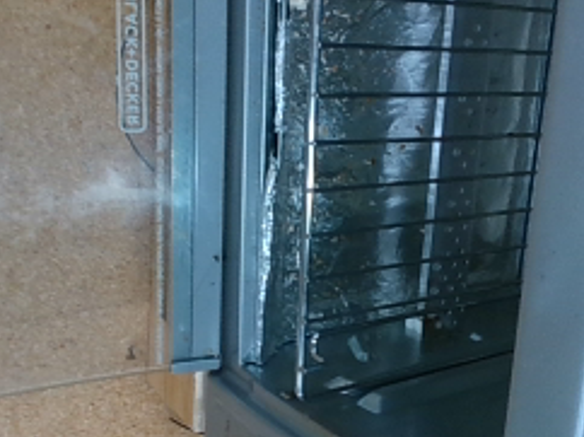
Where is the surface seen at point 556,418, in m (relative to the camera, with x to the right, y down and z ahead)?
(0.079, 0.060, 0.221)

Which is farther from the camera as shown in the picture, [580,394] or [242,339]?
[242,339]

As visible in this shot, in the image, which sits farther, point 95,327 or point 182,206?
point 95,327

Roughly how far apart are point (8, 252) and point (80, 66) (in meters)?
0.10

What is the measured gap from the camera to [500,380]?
1.105 ft

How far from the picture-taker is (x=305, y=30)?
31.2 cm

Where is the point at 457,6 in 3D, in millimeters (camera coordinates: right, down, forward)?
(85, -109, 379)

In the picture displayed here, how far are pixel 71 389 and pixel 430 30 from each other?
26.6cm

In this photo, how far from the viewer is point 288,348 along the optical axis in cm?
35.6

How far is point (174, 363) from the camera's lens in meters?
0.34

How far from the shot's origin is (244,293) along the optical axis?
33.4 cm

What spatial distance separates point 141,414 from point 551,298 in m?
0.28

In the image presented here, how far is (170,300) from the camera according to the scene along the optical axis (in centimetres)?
34.1

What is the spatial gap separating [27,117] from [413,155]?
191mm

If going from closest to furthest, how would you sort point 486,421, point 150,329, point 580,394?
point 580,394 → point 486,421 → point 150,329

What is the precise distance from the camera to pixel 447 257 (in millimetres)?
406

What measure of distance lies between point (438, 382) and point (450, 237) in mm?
98

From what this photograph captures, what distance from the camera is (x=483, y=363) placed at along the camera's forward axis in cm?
35.2

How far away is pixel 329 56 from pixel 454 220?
0.12m

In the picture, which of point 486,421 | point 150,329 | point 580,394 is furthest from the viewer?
point 150,329

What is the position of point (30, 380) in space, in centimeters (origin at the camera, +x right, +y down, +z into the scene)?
(-13.4, 8.3, 38.2)

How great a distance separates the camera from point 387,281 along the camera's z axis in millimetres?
388

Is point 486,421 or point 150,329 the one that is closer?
point 486,421
